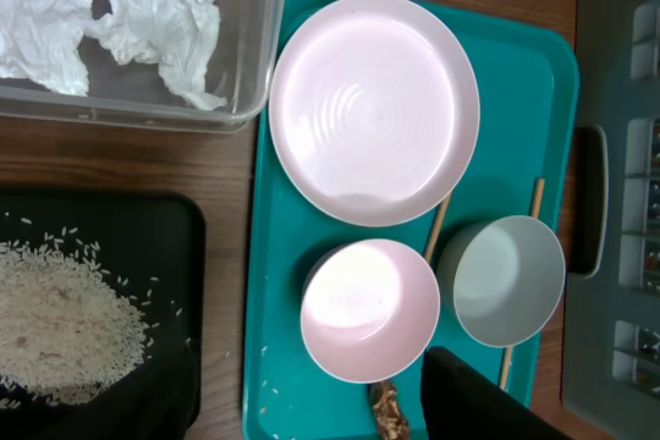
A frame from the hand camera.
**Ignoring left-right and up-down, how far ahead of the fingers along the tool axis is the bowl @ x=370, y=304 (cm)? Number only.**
22.2

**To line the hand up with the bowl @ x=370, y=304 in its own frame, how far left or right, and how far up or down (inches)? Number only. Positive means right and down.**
+2.2, +6.1

